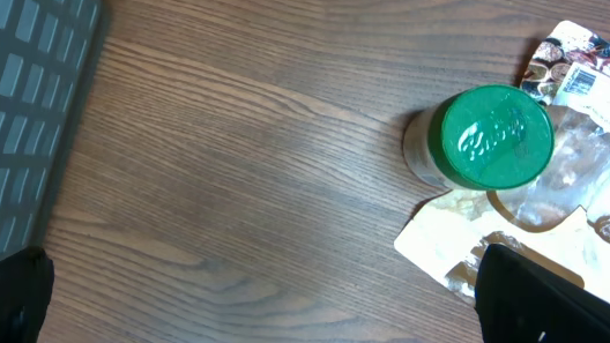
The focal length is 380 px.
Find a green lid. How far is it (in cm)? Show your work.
Pixel: (490, 131)
Edge pixels: (491, 86), (491, 188)
Span in the image = 188 - 86 = 102 px
Real span ≈ 6.3 cm
Depth = focal length × real span / span in the image = 380 × 6.3 / 102 = 23.5 cm
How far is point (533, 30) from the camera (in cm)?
31.3
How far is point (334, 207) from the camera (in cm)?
31.4
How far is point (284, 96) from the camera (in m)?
0.329
